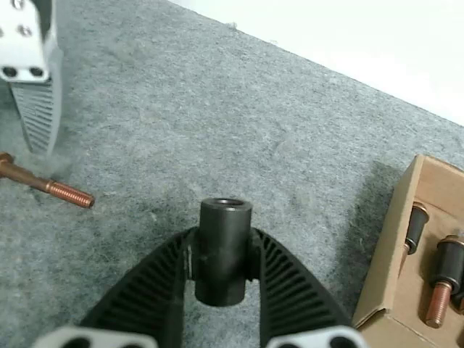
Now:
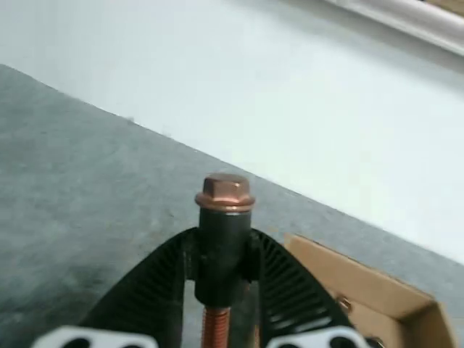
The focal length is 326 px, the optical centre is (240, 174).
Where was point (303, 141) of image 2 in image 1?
[440, 41]
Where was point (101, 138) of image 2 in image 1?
[204, 48]
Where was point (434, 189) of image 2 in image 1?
out of view
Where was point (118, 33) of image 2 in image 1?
out of view
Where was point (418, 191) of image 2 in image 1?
out of view
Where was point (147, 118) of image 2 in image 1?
[249, 23]
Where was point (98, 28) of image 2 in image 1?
out of view
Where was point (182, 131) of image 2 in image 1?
[287, 36]
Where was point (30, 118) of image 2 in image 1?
[137, 28]
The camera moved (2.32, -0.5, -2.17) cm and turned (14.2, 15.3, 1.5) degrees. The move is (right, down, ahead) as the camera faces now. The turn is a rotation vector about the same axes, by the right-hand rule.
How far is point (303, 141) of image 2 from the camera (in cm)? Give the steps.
In image 1: (440, 41)
Lens distortion: small
Corrected for the turn = (440, 41) rotated by (-14.2, -15.3, -1.5) degrees = (325, 134)
Disparity in x = 325 - 303 = 22 px
Pixels from centre = 325 - 240 = 85 px
Depth = (focal length · move right - pixels from centre · move ahead) / disparity = (326 · 2.32 - 85 · (-2.17)) / 22 = (756.32 - (-184.45)) / 22 = 940.77 / 22 = 42.8 cm
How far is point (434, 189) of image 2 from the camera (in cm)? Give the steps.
In image 1: out of view, so can't triangulate
Estimated depth ≈ 42.4 cm
